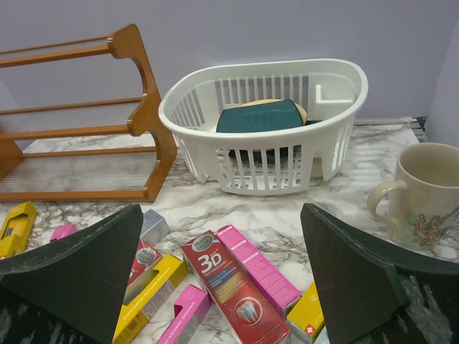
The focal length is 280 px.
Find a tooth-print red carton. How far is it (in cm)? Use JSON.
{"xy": [255, 322], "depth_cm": 33.2}
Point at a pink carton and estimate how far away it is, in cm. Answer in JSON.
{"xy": [282, 295], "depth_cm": 35.9}
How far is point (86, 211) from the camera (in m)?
0.603
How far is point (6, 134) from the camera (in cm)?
58.9
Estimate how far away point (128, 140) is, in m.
0.822
